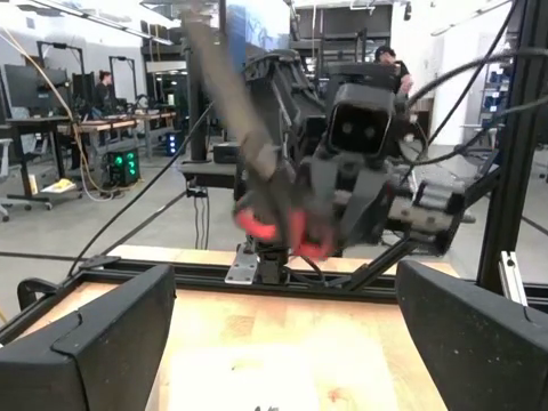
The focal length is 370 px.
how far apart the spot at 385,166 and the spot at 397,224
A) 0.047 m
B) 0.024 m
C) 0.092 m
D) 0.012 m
A) 0.047 m
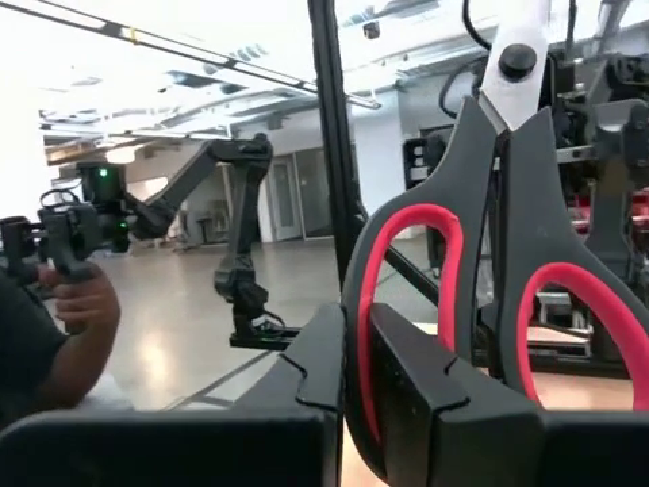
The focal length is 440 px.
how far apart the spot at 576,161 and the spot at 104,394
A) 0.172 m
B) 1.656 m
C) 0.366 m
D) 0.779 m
D) 0.779 m
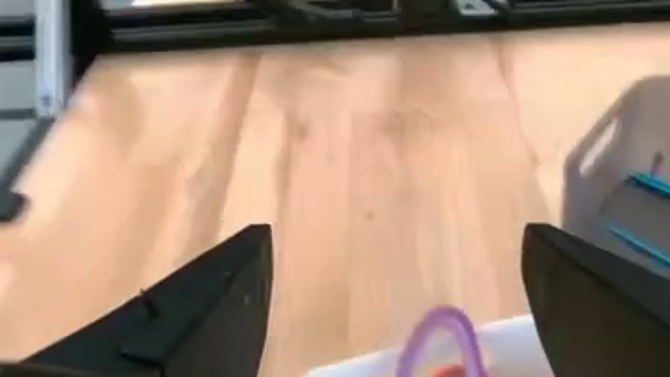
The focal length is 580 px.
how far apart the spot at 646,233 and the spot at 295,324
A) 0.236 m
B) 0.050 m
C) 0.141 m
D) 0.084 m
A) 0.236 m
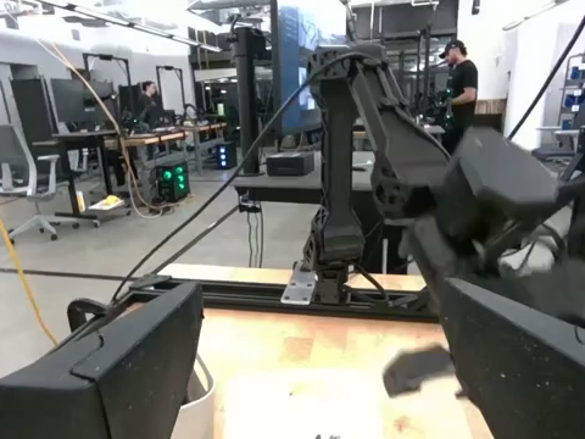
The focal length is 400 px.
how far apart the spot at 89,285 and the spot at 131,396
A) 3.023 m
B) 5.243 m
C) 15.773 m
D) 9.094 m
A) 3.023 m
